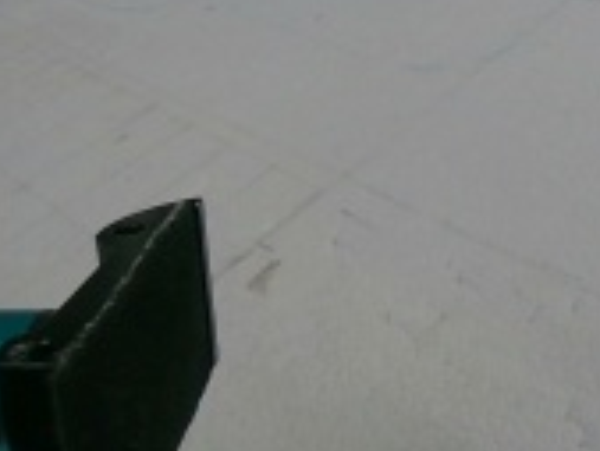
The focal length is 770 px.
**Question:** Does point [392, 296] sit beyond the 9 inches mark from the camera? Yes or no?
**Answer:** no

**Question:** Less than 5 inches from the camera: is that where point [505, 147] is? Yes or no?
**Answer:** no

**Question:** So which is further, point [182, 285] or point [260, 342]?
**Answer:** point [260, 342]

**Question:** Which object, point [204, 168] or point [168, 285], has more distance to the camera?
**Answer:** point [204, 168]

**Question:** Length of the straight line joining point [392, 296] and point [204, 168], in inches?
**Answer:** 3.1

